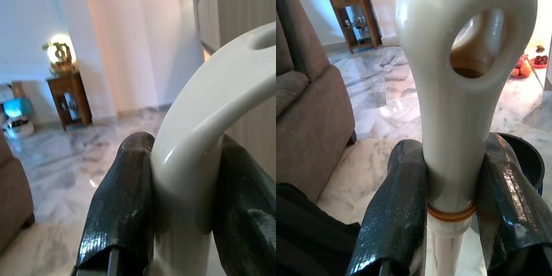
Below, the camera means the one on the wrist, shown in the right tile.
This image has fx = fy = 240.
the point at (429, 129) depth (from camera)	6.9 cm
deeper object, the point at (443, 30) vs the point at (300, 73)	the point at (300, 73)
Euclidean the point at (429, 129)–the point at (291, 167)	91.3 cm
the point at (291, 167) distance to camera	86.6 cm
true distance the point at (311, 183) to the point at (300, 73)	43.1 cm
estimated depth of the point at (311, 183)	94.7 cm
